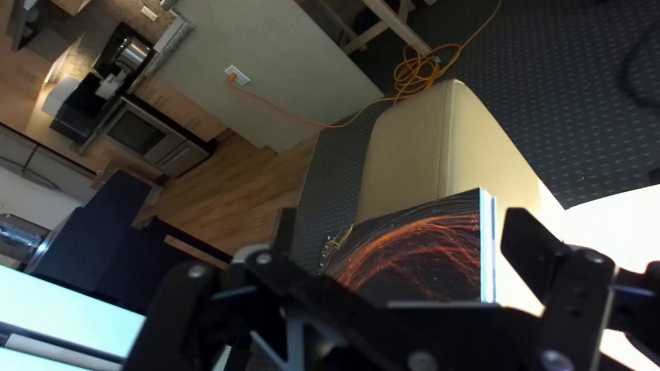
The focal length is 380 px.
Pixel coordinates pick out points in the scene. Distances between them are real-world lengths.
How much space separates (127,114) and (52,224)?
1772mm

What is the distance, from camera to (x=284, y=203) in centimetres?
193.8

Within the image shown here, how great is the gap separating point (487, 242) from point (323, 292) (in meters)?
0.161

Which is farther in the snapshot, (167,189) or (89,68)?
(167,189)

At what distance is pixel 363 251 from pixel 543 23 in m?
1.378

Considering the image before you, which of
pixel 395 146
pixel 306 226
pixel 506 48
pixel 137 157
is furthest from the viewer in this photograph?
pixel 137 157

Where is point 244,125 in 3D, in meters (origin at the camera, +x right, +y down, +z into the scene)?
(-0.508, -0.355, 2.196)

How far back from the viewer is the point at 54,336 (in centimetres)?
104.0

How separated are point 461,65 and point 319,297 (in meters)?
1.593

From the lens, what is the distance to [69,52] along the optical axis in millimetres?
3220

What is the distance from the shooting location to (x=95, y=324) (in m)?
1.111

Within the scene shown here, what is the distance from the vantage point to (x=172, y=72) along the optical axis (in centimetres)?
196.5

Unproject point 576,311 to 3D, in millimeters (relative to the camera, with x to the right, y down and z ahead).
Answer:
(56, 29, 86)

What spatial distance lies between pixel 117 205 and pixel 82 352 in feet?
1.551

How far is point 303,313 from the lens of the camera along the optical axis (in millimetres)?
89

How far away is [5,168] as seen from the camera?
3840mm

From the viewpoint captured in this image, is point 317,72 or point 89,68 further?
point 89,68

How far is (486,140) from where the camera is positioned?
0.353 metres

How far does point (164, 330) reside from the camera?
0.281 feet

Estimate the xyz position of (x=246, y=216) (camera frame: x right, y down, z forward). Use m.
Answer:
(-0.497, 0.172, 2.188)

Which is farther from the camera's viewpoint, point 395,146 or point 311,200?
point 311,200

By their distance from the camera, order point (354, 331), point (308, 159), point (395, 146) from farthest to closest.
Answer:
point (308, 159)
point (395, 146)
point (354, 331)

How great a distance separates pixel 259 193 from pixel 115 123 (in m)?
1.902
